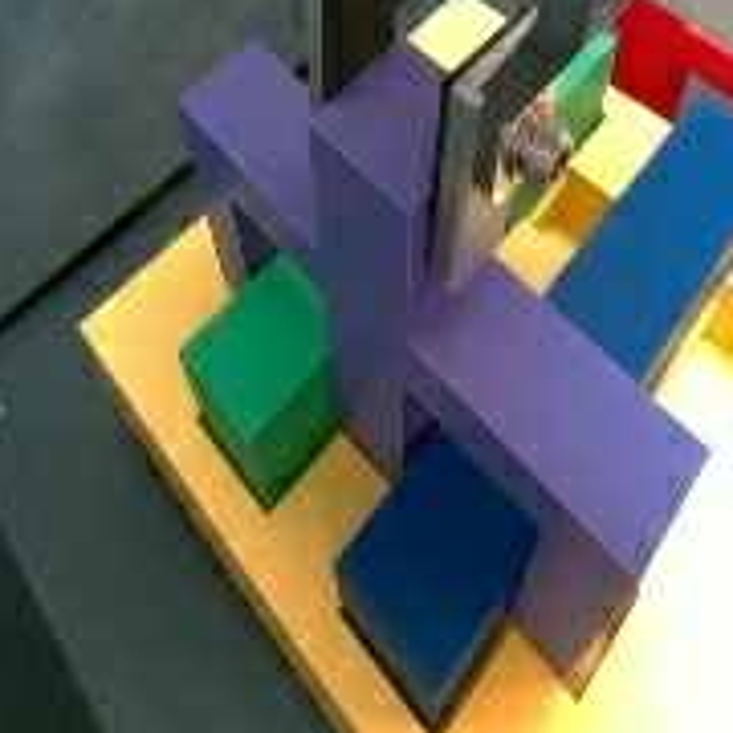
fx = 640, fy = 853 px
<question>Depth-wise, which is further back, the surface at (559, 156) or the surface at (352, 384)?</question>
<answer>The surface at (352, 384), it's more distant.</answer>
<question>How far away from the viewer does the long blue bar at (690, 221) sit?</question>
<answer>Looks like 0.217 m.</answer>
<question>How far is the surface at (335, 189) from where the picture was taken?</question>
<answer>The surface at (335, 189) sits about 0.141 m away.</answer>
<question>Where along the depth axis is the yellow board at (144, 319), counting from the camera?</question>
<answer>0.245 m.</answer>
